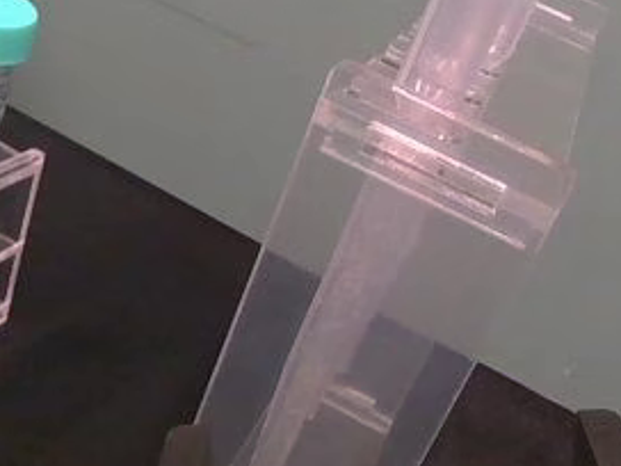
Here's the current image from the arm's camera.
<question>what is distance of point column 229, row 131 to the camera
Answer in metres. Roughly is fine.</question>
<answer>~0.77 metres</answer>
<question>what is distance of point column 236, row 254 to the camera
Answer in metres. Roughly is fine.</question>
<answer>~0.44 metres</answer>
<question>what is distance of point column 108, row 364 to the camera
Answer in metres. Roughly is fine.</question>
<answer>~0.35 metres</answer>
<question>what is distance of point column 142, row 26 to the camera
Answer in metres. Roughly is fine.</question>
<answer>~0.76 metres</answer>
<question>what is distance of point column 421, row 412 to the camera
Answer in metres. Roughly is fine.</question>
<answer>~0.17 metres</answer>
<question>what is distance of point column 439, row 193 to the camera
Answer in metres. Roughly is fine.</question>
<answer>~0.15 metres</answer>
